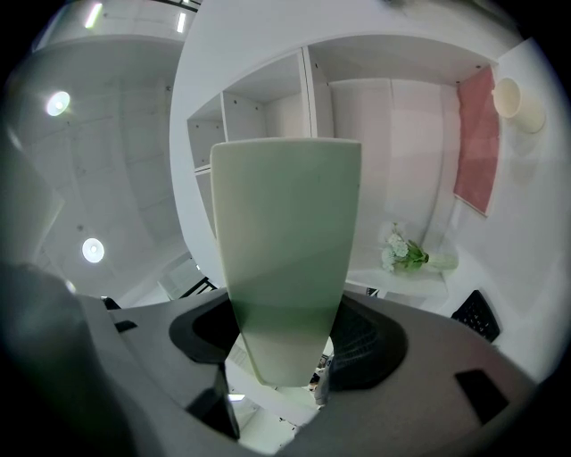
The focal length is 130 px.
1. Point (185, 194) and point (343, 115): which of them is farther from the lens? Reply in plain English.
Point (185, 194).
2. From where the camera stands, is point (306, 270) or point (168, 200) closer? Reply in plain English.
Looks like point (306, 270).
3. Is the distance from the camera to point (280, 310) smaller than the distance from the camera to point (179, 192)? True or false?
True
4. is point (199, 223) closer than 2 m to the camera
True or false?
True
